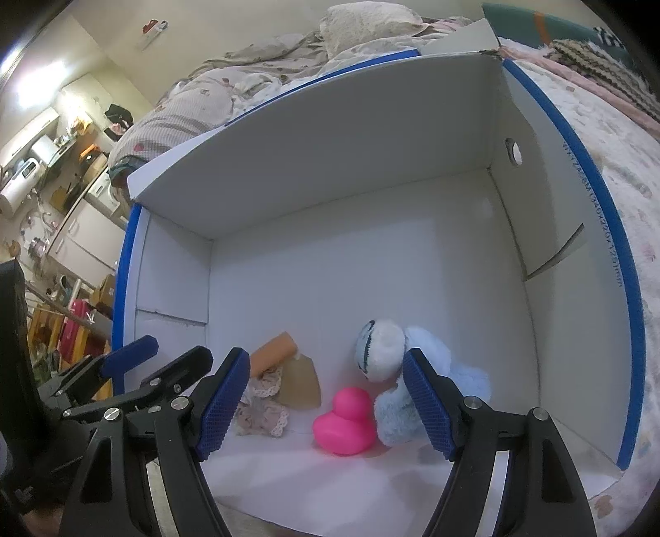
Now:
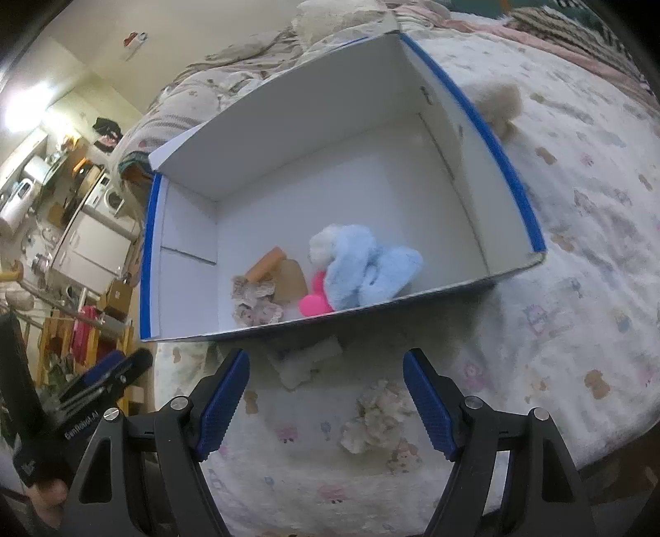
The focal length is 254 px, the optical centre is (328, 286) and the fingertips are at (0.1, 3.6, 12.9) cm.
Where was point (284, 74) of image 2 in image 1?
[316, 84]
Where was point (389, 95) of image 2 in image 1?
[460, 139]
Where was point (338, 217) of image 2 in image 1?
[371, 304]
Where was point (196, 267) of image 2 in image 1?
[180, 331]
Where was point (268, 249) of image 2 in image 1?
[274, 332]
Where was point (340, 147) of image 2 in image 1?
[380, 198]
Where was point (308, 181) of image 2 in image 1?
[333, 241]
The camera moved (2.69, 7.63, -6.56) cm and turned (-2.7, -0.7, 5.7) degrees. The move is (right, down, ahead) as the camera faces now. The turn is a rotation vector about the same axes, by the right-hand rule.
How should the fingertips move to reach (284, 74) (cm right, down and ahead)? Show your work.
Same point in image 1: (316, 84)
Lens distortion: too large to triangulate
Estimated depth ≈ 17.9 cm
Right of the camera ≈ -4.3 cm
Down from the camera ≈ -20.4 cm
Offset = (right, down, depth) - fingertips = (-4.3, -20.4, 17.9) - (0.1, 3.6, 12.9) = (-4.4, -24.0, 5.0) cm
Between the fingers? no
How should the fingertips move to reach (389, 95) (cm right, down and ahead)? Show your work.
Same point in image 1: (460, 139)
Lens distortion: too large to triangulate
Estimated depth ≈ 21.3 cm
Right of the camera ≈ 6.6 cm
Down from the camera ≈ -20.8 cm
Offset = (right, down, depth) - fingertips = (6.6, -20.8, 21.3) - (0.1, 3.6, 12.9) = (6.5, -24.4, 8.4) cm
Between the fingers? no
